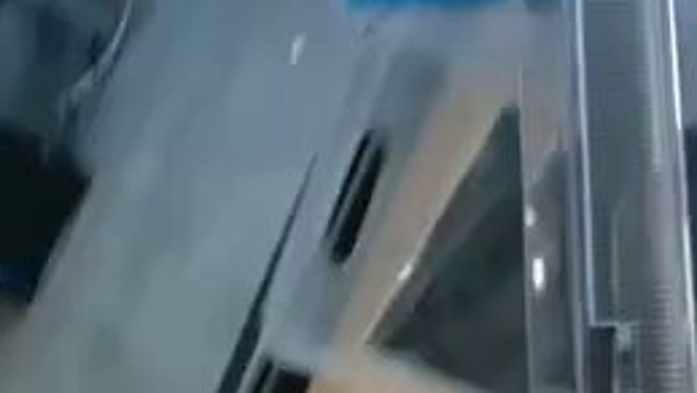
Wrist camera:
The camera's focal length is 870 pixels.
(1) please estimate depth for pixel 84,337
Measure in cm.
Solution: About 233.0 cm from the camera.
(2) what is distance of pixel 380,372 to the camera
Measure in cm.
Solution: The depth is 32.0 cm.
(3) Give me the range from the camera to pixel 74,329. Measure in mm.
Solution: I'd say 2375 mm.
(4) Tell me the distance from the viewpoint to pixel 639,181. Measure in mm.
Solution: Pixel 639,181 sits about 77 mm away.
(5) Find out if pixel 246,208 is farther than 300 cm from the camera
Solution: No.
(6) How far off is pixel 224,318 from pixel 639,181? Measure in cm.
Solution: They're about 190.3 cm apart.
